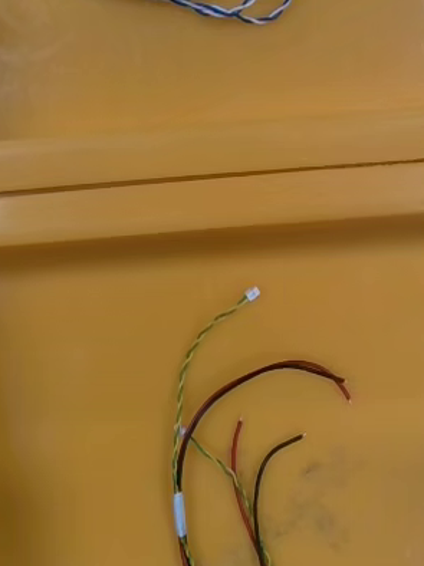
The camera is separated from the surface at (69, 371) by 25.1 cm.
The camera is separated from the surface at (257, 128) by 17.8 cm.
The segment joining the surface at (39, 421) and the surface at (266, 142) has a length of 16.1 cm.
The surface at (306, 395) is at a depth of 25.1 cm.
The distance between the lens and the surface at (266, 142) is 17.8 cm.
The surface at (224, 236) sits 24.4 cm from the camera.
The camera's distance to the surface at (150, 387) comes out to 25.1 cm.
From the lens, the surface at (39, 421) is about 25.4 cm away.
